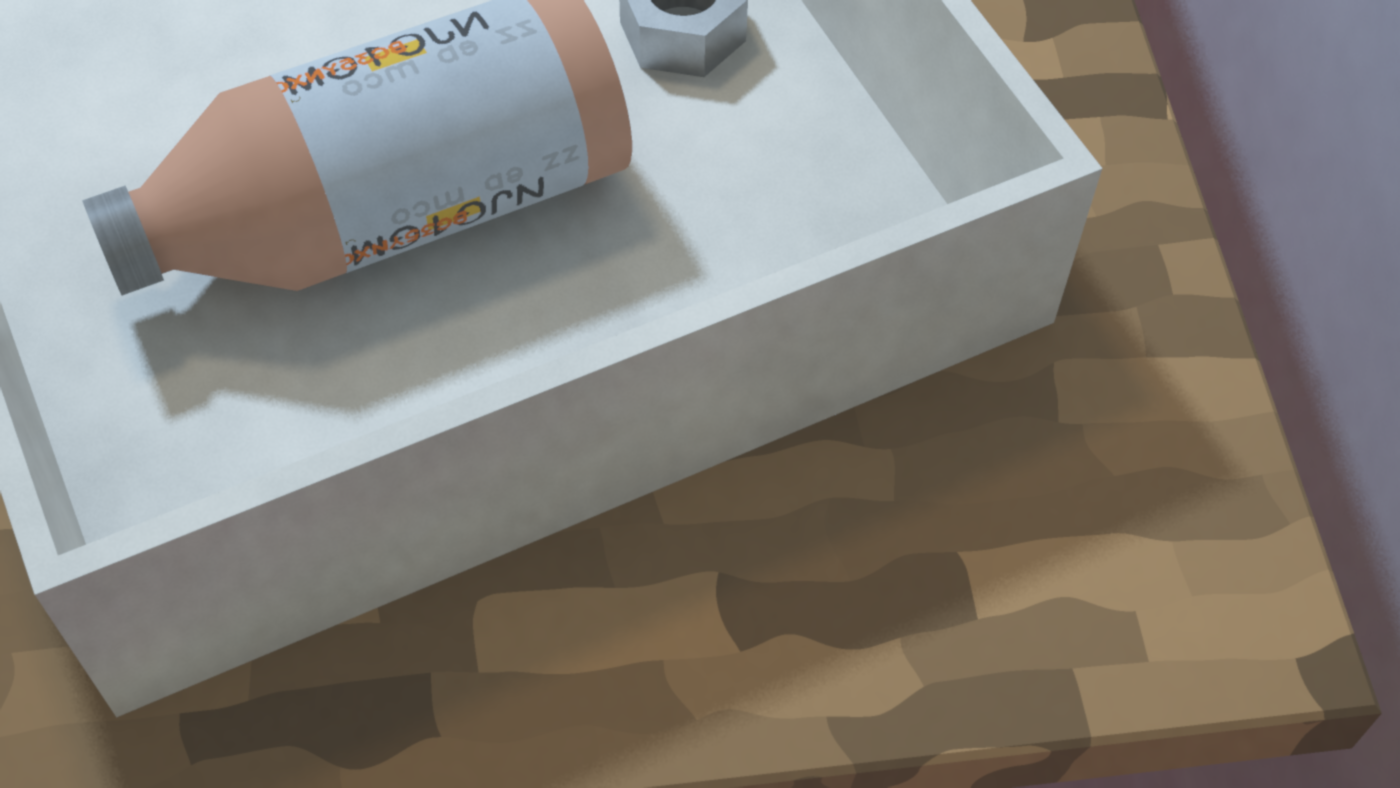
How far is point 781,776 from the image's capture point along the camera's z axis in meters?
0.485

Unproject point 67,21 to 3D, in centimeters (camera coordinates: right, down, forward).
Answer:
(-21.8, -12.8, 62.4)

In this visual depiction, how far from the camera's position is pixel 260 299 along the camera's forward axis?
0.562m

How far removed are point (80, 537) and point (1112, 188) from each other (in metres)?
0.339

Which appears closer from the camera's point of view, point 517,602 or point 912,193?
point 517,602

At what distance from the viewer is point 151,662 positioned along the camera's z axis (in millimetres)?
476

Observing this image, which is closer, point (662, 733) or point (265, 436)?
point (662, 733)

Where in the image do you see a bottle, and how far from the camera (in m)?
(377, 150), 0.523 m

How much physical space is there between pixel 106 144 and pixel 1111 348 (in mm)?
331

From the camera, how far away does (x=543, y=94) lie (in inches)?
21.11

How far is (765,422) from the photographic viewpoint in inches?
20.83

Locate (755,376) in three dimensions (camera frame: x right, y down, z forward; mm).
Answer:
(15, -5, 505)

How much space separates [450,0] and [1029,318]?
0.765 feet

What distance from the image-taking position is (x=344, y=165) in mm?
521

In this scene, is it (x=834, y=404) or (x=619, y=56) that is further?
(x=619, y=56)

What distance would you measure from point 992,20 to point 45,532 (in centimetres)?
36.6

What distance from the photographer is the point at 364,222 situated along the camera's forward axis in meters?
0.529

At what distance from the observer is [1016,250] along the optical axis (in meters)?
0.517
